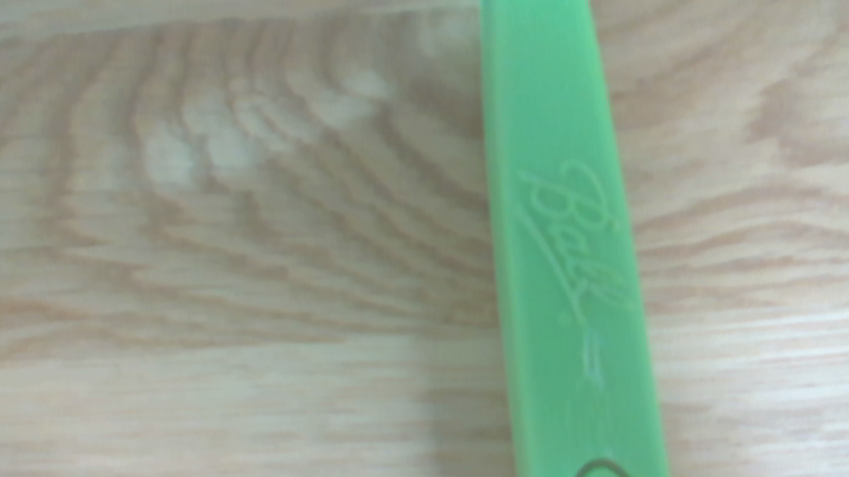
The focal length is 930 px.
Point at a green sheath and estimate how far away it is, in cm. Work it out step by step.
Pixel: (573, 299)
Edges: (499, 287), (635, 266)
Span in pixels = √((635 - 499)² + (287 - 266)²) = 138 px
Actual span ≈ 1.8 cm
Depth = focal length × actual span / span in pixels = 930 × 1.8 / 138 = 12.1 cm
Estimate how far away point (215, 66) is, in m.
0.143
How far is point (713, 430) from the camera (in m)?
0.143
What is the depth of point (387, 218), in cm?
14.3
